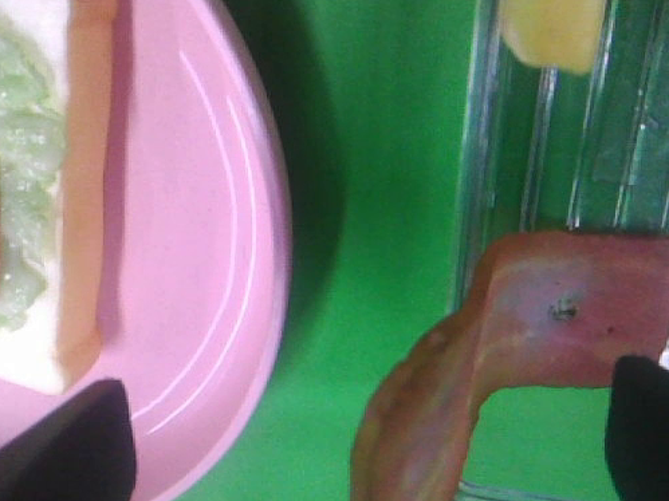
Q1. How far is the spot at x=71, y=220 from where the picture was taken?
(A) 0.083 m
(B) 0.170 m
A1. B

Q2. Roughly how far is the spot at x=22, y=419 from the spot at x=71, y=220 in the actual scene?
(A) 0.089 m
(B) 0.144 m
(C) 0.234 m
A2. A

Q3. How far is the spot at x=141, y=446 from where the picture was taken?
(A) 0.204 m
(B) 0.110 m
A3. A

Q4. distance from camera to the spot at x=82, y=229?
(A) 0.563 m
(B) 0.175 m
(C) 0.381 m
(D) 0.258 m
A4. B

